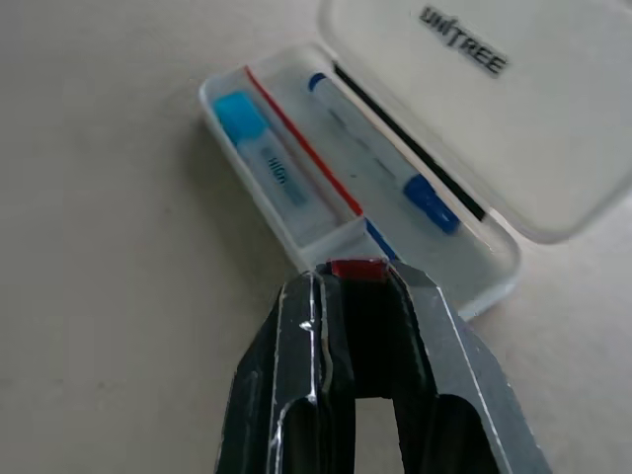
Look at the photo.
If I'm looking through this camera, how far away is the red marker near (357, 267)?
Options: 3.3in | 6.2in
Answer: 3.3in
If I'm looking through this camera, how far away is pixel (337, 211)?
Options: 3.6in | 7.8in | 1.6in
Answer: 7.8in
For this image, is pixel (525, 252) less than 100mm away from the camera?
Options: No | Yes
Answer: No
